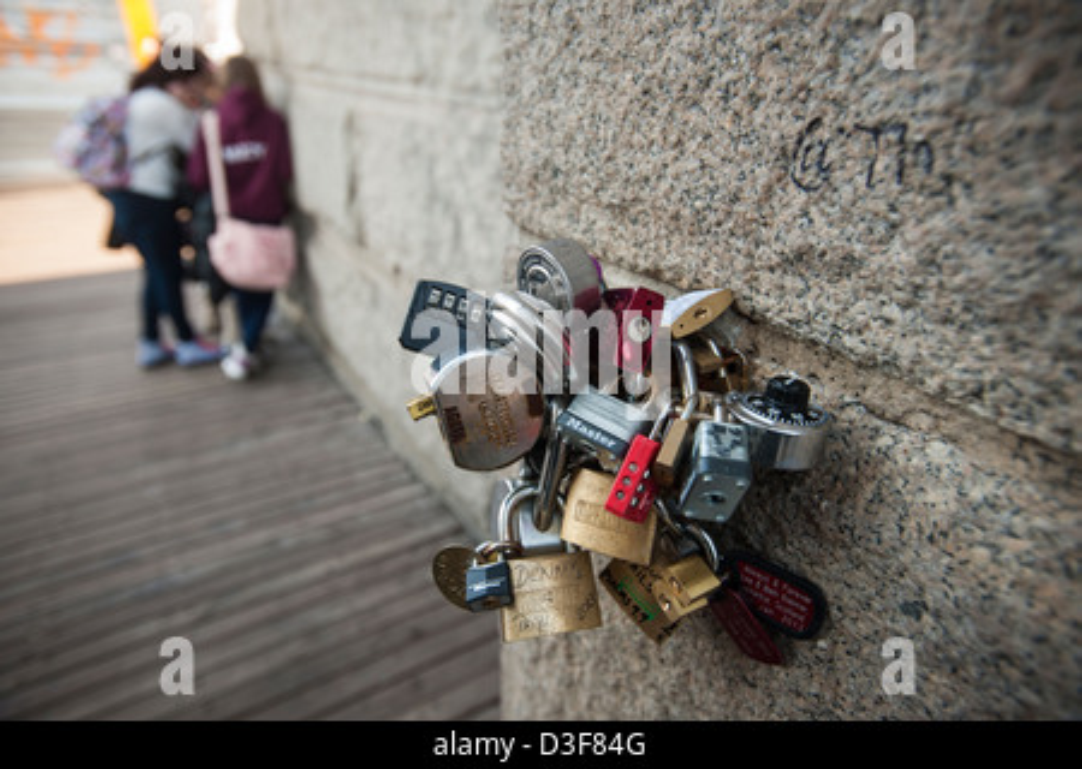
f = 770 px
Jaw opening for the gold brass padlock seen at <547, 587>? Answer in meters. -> about 0.054 meters
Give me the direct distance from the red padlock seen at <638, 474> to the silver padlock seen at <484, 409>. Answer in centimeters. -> about 9.2 centimeters
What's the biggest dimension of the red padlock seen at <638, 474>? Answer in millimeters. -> about 56 millimeters
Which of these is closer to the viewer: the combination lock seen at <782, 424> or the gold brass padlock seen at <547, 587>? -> the combination lock
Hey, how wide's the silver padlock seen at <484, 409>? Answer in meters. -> about 0.062 meters
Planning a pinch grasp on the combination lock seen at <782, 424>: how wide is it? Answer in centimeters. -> about 5.0 centimeters
